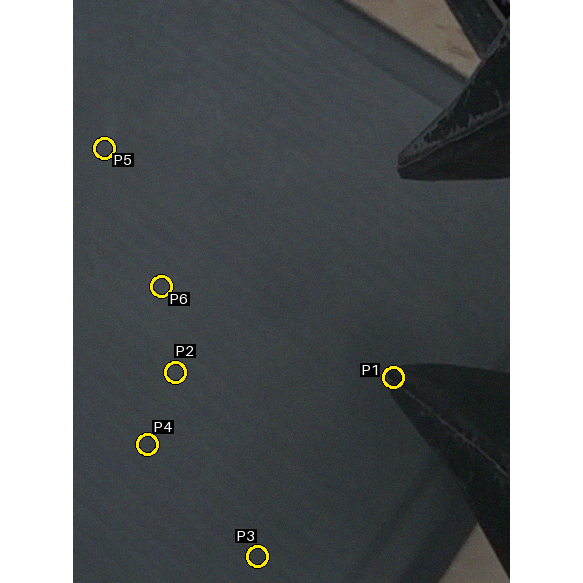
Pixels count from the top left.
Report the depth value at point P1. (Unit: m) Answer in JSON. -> {"answer_m": 0.141}
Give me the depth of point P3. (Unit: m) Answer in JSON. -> {"answer_m": 0.194}
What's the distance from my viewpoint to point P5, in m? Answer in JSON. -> {"answer_m": 0.232}
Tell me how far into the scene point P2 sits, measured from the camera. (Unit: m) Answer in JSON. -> {"answer_m": 0.211}
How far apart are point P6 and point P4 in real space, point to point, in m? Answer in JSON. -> {"answer_m": 0.047}
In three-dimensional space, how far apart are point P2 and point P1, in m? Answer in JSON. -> {"answer_m": 0.087}
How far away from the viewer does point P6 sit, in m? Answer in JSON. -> {"answer_m": 0.221}
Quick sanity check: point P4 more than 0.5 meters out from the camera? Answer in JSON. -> {"answer": false}
